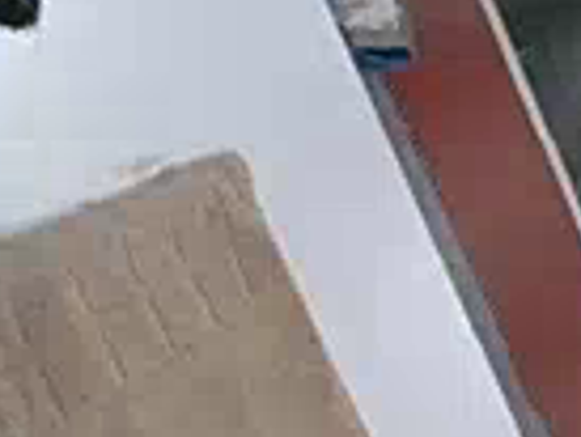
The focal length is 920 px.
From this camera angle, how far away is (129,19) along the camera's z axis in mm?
427

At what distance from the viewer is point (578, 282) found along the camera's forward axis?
9.539ft

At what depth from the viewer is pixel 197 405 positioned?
1.251ft

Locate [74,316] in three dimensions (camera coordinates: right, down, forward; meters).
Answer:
(-0.078, 0.036, 0.349)

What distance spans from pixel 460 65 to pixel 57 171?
242.7cm

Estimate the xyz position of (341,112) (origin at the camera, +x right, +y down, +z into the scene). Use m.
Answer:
(0.031, -0.061, 0.535)

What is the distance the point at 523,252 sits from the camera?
263.9cm

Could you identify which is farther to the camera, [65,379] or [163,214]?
[163,214]

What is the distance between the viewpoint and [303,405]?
42.8 centimetres

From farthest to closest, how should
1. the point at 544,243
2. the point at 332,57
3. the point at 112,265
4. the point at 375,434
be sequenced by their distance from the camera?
the point at 544,243 > the point at 332,57 > the point at 375,434 > the point at 112,265

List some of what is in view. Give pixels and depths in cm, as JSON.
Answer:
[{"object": "towel", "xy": [192, 413], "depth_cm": 37.7}]

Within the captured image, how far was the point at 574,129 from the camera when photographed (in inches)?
130.60

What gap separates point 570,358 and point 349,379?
2.360 metres

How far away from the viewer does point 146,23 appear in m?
0.434

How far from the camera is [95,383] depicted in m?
0.346

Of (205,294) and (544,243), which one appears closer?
(205,294)

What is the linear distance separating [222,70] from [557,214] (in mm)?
2625

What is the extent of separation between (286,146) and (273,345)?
0.115m
